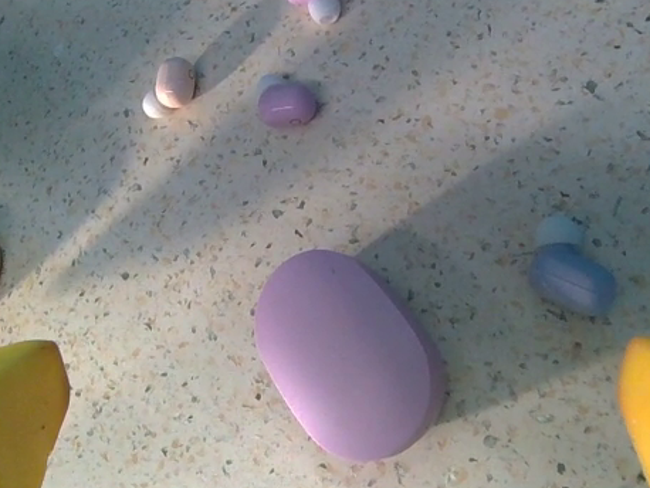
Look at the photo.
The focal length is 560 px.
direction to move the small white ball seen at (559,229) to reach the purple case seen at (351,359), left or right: left
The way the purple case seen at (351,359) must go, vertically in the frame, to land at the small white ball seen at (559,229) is up.
